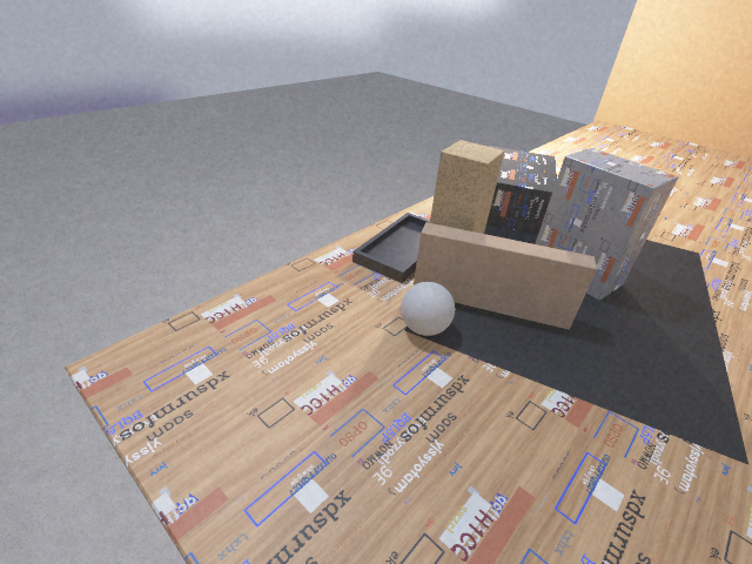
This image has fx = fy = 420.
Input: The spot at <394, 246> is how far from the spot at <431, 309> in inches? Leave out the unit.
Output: 8.6
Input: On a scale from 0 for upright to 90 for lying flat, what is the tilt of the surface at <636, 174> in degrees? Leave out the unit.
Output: 89
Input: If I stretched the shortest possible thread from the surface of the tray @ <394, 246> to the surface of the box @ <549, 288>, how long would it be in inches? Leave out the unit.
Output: 0.6
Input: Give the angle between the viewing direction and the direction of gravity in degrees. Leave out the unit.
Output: 53
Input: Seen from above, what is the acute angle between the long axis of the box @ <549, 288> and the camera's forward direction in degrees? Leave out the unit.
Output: 75
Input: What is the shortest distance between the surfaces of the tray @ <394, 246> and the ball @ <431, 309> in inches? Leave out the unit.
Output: 2.6
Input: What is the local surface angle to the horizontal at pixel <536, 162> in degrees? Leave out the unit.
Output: 0
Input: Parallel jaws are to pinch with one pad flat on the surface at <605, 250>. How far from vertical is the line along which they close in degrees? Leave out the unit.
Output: 90
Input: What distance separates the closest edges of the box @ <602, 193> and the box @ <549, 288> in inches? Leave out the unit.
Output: 2.8
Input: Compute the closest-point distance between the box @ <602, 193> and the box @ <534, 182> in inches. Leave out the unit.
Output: 1.7
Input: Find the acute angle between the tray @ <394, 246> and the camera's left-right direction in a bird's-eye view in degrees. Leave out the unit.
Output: 57
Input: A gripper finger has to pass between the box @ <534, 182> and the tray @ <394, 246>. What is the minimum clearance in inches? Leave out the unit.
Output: 3.1
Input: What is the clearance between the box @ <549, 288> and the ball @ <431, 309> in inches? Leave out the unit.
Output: 1.3
